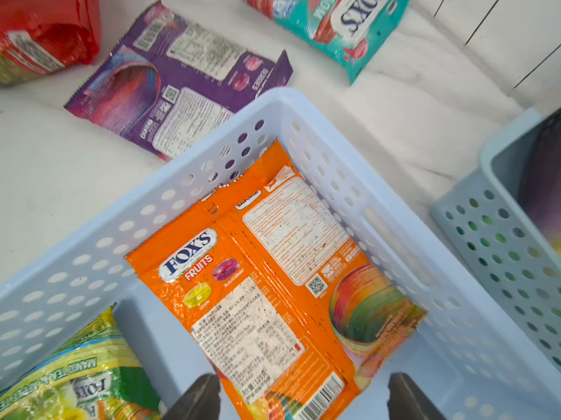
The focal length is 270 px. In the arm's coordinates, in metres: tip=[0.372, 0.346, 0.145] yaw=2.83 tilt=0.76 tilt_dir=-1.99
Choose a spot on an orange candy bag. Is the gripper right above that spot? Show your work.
Orange candy bag: pixel (297, 318)
Going straight down, the gripper lands at: (293, 357)
Offset right in the picture ≈ 0.003 m
Offset up in the picture ≈ 0.023 m
Picture right, in the arm's axes = (cos(yaw), sin(yaw)) = (cos(2.83), sin(2.83)) = (-0.952, 0.307)
Picture up, in the arm's axes = (-sin(yaw), cos(yaw)) = (-0.307, -0.952)
Move = offset right × picture right + offset up × picture up = 0.003 × (-0.952, 0.307) + 0.023 × (-0.307, -0.952) = (-0.010, -0.021) m
Goal = tip + move = (0.372, 0.346) + (-0.010, -0.021) = (0.362, 0.325) m
Distance to move = √((-0.010)² + (-0.021)²) = 0.023 m
Lined up (within 0.02 m)? 0.023 ≥ 0.02, so no
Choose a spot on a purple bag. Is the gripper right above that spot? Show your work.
Purple bag: pixel (174, 81)
Going straight down, the gripper lands at: (293, 357)
Offset right in the picture ≈ -0.110 m
Offset up in the picture ≈ 0.216 m
Picture right, in the arm's axes = (cos(yaw), sin(yaw)) = (cos(2.83), sin(2.83)) = (-0.952, 0.307)
Picture up, in the arm's axes = (-sin(yaw), cos(yaw)) = (-0.307, -0.952)
Move = offset right × picture right + offset up × picture up = -0.110 × (-0.952, 0.307) + 0.216 × (-0.307, -0.952) = (0.038, -0.239) m
Goal = tip + move = (0.372, 0.346) + (0.038, -0.239) = (0.410, 0.107) m
Distance to move = √(0.038² + (-0.239)²) = 0.242 m
Lined up (within 0.02 m)? 0.242 ≥ 0.02, so no
